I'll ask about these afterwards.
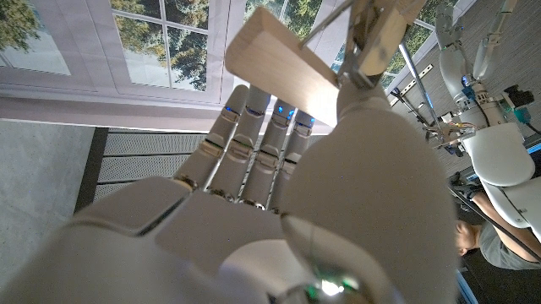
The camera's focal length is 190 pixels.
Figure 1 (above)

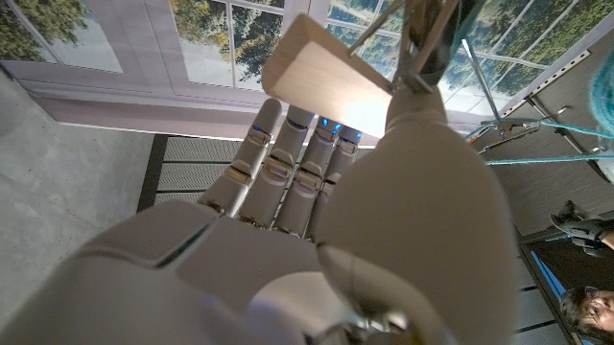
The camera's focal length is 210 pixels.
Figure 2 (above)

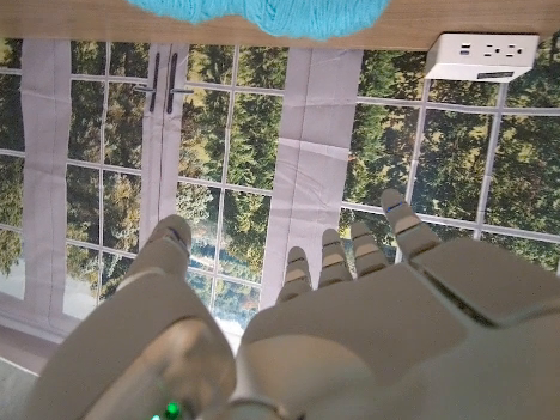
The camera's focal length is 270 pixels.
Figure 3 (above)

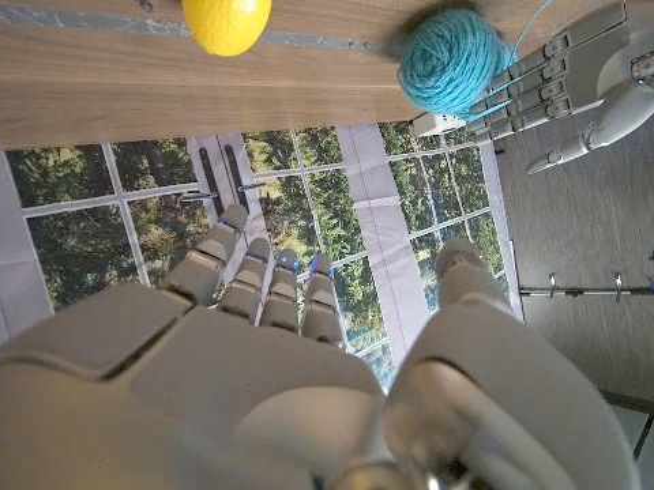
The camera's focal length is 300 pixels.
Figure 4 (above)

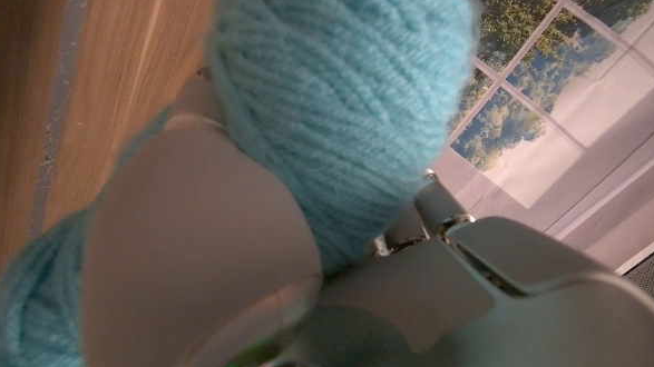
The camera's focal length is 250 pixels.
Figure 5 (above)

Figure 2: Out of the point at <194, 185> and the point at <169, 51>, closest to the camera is the point at <169, 51>.
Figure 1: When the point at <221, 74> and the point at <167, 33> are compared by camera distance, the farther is the point at <221, 74>.
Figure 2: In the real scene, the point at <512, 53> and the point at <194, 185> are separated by 1.59 metres, point to point.
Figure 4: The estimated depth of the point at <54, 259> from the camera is 0.42 metres.
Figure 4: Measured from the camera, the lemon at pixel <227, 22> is 0.22 metres away.
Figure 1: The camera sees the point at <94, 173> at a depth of 1.25 metres.
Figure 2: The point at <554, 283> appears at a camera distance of 1.44 metres.
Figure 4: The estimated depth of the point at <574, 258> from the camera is 1.73 metres.
